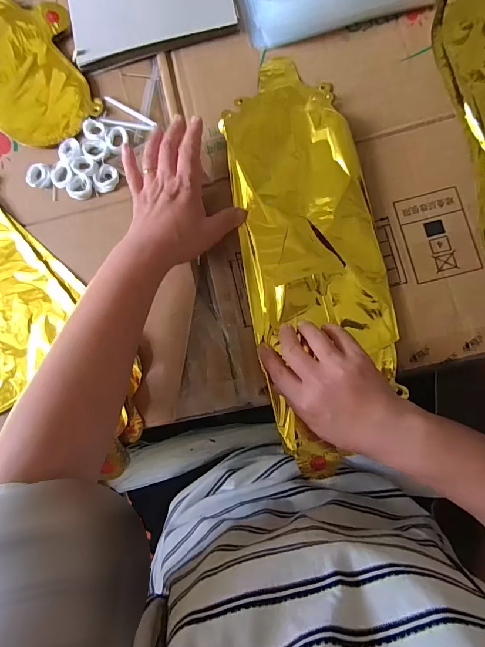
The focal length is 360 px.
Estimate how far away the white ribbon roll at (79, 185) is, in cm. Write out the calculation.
Endpoints: (65, 188), (93, 188)
True size ~ 3.1 cm
Size in pixels = 93 - 65 = 28 px
Distance = focal length * true size / size in pixels = 360 * 3.1 / 28 = 39.9 cm
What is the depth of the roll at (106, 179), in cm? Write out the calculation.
Endpoints: (106, 163), (106, 193)
True size ~ 3.4 cm
Size in pixels = 193 - 163 = 30 px
Distance = focal length * true size / size in pixels = 360 * 3.4 / 30 = 40.8 cm
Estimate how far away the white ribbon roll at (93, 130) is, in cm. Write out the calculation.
Endpoints: (82, 129), (105, 129)
True size ~ 2.7 cm
Size in pixels = 105 - 82 = 23 px
Distance = focal length * true size / size in pixels = 360 * 2.7 / 23 = 42.3 cm
